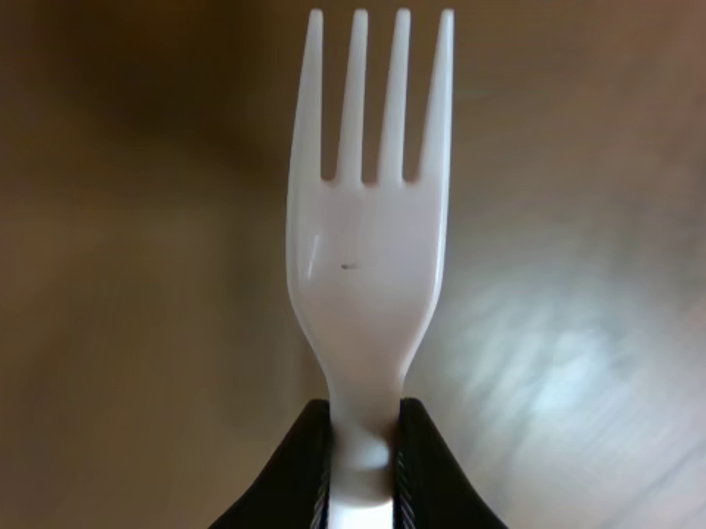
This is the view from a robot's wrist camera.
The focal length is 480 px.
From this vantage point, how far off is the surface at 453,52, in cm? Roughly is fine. Around 13 centimetres.
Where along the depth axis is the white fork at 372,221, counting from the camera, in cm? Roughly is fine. Around 8 centimetres.
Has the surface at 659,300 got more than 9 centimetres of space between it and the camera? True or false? True.
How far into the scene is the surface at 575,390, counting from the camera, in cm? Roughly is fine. Around 16 centimetres.
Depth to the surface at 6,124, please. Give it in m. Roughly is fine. Around 0.14 metres.
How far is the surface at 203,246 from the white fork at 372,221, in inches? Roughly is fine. Around 3 inches.
